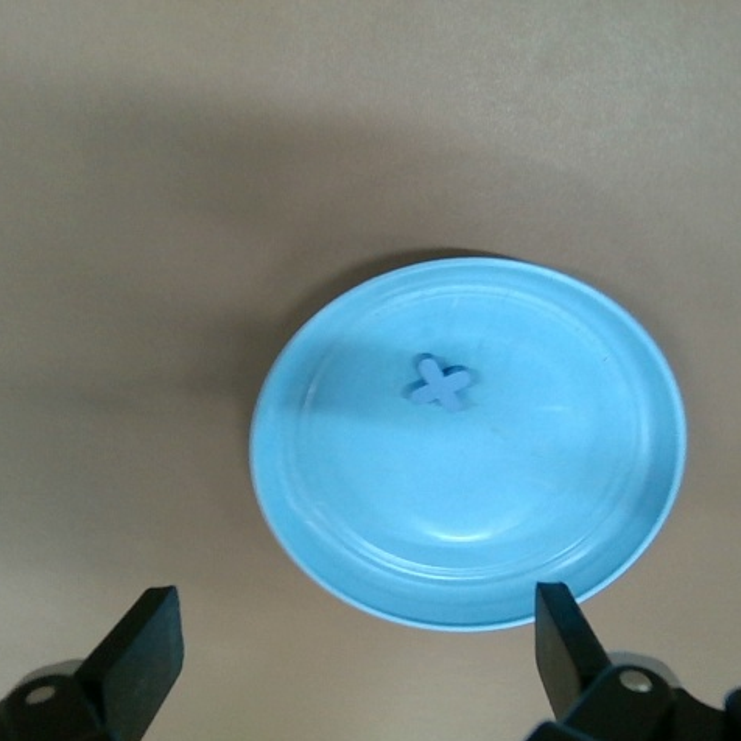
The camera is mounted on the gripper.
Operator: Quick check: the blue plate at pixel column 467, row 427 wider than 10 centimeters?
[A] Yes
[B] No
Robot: [A]
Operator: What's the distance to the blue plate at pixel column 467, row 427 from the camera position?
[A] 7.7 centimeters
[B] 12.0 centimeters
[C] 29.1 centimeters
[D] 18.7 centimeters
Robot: [C]
